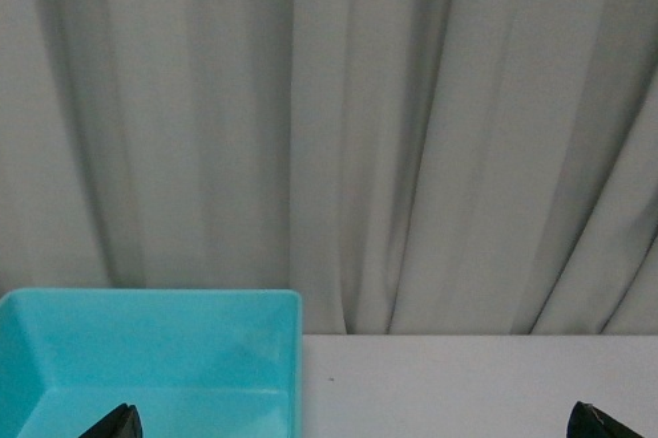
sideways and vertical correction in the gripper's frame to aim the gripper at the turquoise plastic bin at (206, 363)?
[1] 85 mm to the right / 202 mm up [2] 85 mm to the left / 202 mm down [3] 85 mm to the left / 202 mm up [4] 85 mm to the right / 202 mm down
[2] 85 mm to the left / 202 mm down
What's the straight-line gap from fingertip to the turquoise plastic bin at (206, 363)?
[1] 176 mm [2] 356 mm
[2] 356 mm
